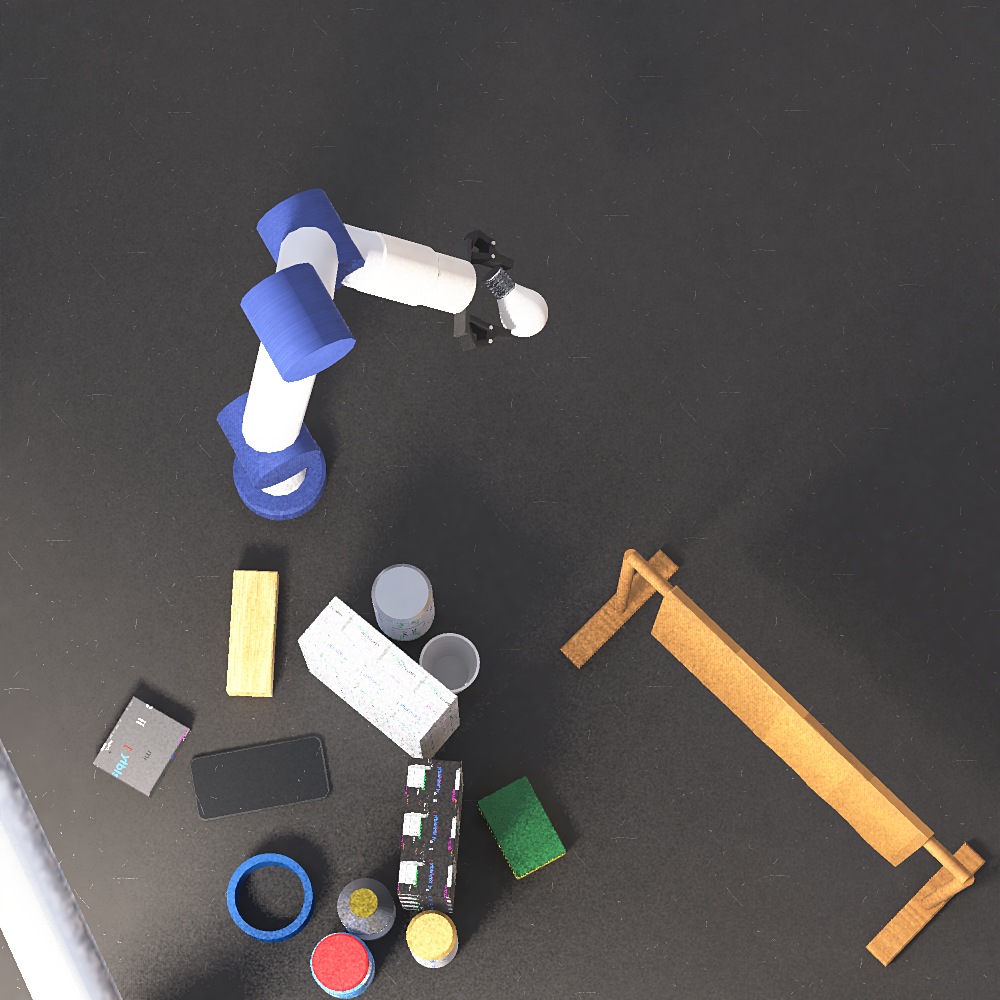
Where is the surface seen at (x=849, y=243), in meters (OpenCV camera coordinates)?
(0.402, -0.295, 3.559)

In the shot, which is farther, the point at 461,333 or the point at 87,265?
the point at 87,265

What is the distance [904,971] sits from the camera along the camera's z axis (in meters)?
3.385

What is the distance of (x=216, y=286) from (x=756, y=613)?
28.38 inches

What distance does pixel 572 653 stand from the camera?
3.447m

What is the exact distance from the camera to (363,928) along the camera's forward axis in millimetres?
3288

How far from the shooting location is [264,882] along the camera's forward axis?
11.171 ft

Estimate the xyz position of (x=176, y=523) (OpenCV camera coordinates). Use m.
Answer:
(-0.365, 0.026, 3.490)

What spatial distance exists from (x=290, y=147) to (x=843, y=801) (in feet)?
3.298

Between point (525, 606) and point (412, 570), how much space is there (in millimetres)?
174

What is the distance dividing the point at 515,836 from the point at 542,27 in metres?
0.948

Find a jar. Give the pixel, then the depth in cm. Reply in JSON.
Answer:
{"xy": [342, 965], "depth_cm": 327.1}

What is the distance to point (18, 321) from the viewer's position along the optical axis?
11.613 ft

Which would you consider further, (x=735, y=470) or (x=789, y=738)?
(x=735, y=470)

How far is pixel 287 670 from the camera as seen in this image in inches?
136.01

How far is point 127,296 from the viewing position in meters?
3.546

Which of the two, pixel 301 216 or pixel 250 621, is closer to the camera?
pixel 301 216

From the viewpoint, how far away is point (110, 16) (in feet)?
11.868
